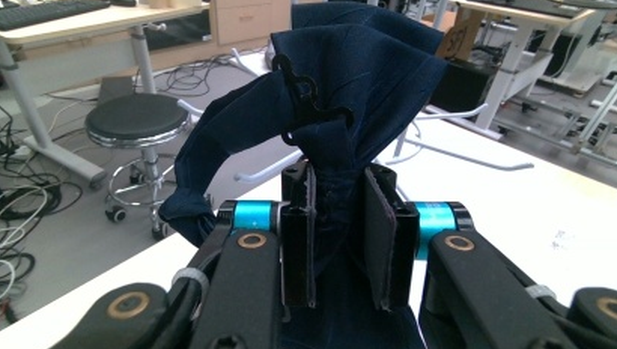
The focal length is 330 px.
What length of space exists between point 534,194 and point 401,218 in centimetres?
54.8

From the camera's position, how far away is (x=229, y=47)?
2789mm

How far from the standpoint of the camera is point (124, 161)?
1.532 m

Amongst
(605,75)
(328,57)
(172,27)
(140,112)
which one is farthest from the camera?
(605,75)

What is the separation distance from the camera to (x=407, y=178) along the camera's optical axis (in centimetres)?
51.6

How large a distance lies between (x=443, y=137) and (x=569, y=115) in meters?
2.097

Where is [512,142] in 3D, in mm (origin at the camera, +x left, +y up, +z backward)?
(-1200, 190, -1928)

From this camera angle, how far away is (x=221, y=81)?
2396mm

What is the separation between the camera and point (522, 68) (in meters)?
1.902

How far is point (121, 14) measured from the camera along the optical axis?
118.0 centimetres

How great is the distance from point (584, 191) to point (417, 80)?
61.6 cm

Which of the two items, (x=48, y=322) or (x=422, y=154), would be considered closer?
(x=48, y=322)

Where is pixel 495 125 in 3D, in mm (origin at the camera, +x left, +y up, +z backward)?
(-1163, 304, -2033)

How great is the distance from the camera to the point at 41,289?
0.999 m

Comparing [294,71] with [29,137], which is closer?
[294,71]

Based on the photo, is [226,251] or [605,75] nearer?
[226,251]

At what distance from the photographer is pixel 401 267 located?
79 mm

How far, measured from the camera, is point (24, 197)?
1.275 meters

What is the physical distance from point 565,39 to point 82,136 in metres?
3.523

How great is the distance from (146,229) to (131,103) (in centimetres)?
46.4

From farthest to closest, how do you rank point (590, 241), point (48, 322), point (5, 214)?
point (5, 214) → point (590, 241) → point (48, 322)

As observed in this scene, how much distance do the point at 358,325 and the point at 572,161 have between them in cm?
220.5

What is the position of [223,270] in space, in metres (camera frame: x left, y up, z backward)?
(0.016, -0.018, -0.060)
